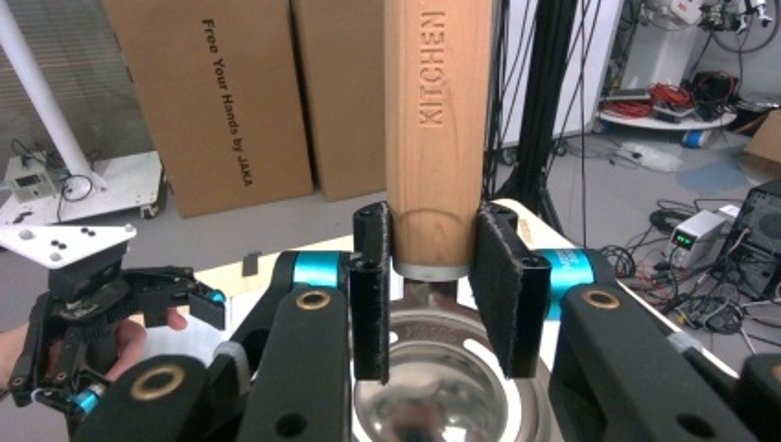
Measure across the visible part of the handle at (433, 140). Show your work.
Physical size ≈ 2.4 cm
Edge pixels: (385, 140), (483, 140)
Apparent size = 483 − 385 = 98 px
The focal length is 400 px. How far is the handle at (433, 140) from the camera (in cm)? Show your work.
Depth = focal length × physical size / apparent size = 400 × 2.4 / 98 = 9.8 cm
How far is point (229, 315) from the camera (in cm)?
46.6
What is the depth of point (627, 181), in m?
2.045
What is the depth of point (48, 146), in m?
2.143
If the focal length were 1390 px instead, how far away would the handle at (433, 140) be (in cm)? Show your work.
Depth = focal length × physical size / apparent size = 1390 × 2.4 / 98 = 34.0 cm
